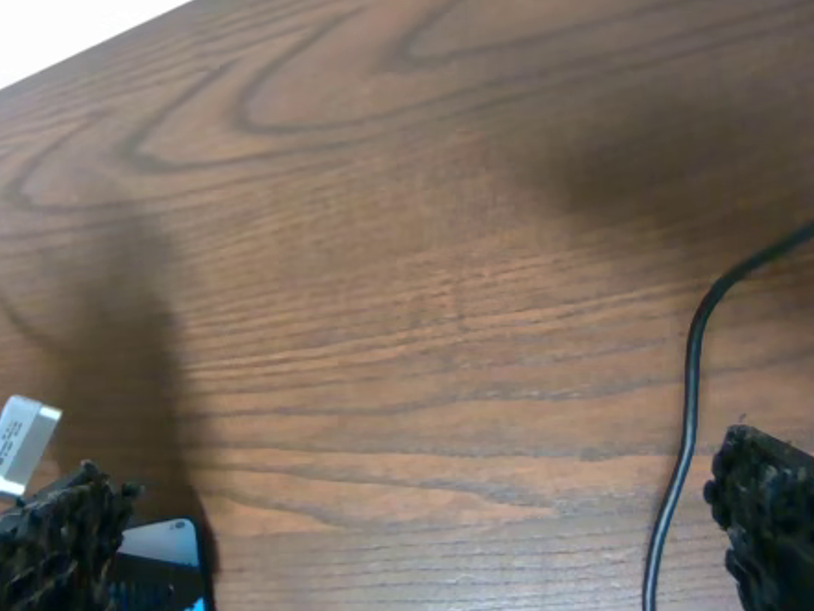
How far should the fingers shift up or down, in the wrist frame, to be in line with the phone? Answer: Just 178mm down.
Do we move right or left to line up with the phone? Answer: Pretty sure it's left.
